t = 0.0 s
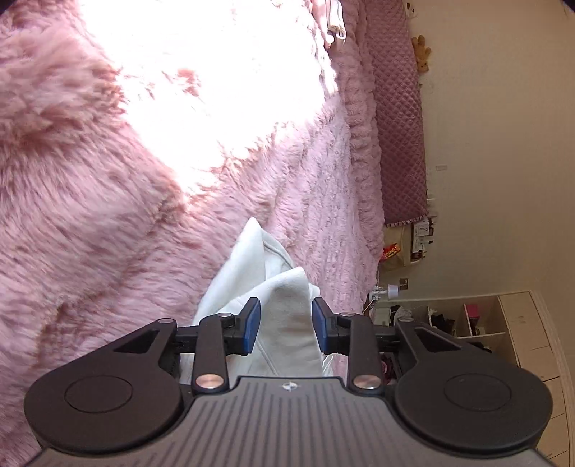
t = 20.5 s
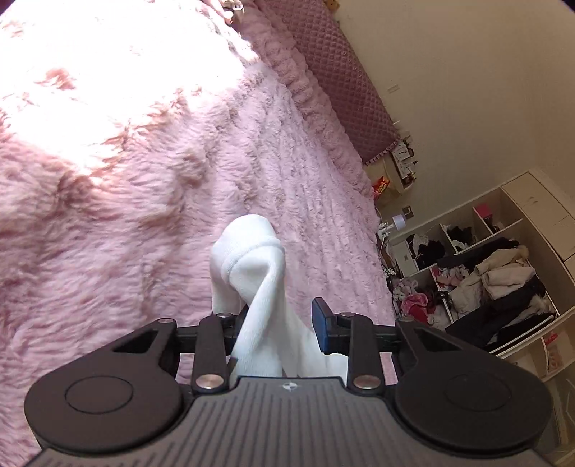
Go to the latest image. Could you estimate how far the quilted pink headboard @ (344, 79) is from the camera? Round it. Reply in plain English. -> Around 1.6 m.
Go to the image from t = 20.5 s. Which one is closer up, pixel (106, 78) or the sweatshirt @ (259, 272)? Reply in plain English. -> The sweatshirt @ (259, 272) is nearer.
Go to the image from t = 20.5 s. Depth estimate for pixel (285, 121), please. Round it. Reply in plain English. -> 0.8 m, roughly.
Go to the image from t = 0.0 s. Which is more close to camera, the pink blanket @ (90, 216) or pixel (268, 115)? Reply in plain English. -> Pretty sure it's the pink blanket @ (90, 216).
